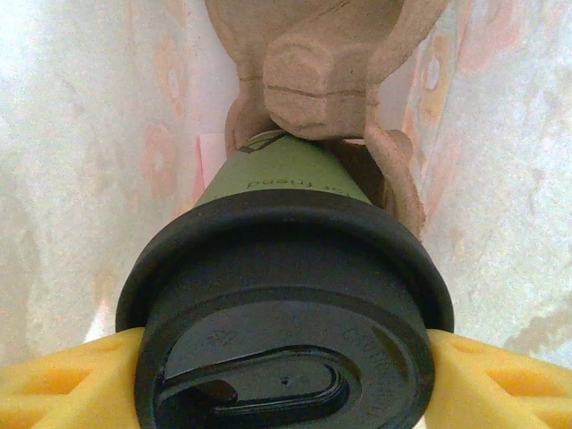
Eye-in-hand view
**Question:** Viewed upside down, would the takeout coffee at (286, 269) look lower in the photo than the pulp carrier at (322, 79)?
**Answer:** No

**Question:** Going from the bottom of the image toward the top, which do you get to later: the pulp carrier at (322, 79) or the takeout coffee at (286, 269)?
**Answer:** The pulp carrier

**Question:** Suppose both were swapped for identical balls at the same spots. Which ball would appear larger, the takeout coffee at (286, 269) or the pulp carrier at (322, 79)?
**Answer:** The takeout coffee

